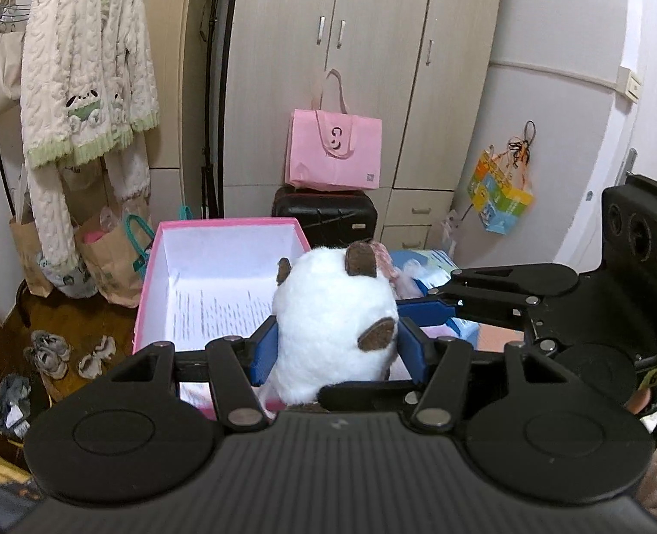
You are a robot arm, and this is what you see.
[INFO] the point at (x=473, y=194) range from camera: 1.151 m
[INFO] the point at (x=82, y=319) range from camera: 1.088 m
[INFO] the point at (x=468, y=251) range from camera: 1.366 m
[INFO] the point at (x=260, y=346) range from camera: 0.118 m
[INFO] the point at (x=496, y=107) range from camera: 1.090 m
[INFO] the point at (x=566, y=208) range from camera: 0.804 m
